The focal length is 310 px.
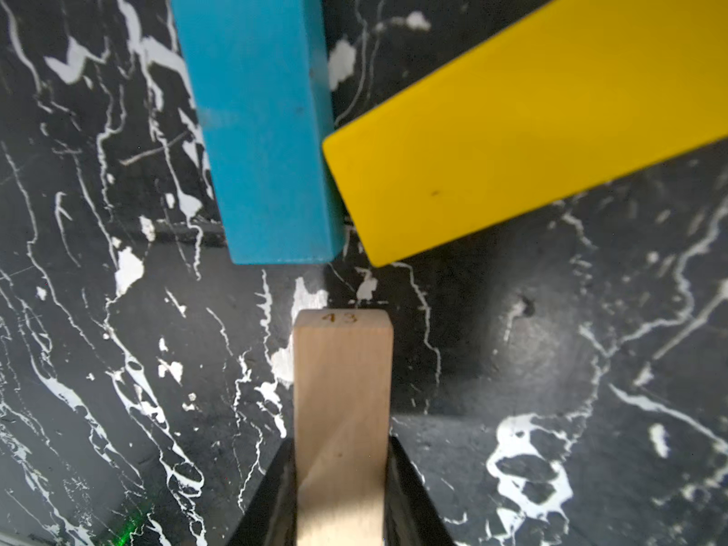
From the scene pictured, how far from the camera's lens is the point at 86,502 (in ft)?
0.621

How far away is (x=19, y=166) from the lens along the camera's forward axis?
0.345ft

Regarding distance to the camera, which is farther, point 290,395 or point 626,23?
point 290,395

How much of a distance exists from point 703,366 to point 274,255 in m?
0.112

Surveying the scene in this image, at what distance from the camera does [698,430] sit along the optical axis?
88 millimetres

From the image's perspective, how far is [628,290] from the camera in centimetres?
8.0

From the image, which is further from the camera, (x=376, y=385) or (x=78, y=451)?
(x=78, y=451)

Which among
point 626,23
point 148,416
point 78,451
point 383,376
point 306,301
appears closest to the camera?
point 626,23

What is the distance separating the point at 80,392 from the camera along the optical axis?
0.482 feet

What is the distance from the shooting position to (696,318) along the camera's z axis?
0.079 metres

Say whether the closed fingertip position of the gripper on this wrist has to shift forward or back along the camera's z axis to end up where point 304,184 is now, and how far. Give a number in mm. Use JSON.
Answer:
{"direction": "back", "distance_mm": 21}

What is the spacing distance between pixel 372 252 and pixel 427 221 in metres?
0.014

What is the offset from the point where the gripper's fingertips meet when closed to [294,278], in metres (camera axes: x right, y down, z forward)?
(-0.017, -0.050, 0.003)

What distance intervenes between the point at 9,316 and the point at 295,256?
0.169m

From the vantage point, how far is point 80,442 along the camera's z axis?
6.48 inches

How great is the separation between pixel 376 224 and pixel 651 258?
0.214 ft

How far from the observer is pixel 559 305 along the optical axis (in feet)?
0.276

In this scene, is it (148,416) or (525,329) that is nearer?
(525,329)

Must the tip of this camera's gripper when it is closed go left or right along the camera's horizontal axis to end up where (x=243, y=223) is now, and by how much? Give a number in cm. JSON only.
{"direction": "left", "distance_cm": 2.6}

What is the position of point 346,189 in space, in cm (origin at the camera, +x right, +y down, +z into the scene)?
(-0.4, -1.7, 6.9)

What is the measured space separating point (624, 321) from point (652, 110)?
0.050m

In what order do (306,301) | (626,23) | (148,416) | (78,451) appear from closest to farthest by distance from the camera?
(626,23) → (306,301) → (148,416) → (78,451)

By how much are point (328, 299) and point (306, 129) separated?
48 mm

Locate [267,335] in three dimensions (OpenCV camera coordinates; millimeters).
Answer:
(-35, 21, 108)

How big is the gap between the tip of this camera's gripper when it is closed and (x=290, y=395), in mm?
32

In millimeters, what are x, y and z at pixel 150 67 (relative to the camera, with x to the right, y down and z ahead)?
(-61, -55, 84)

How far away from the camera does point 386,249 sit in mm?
71
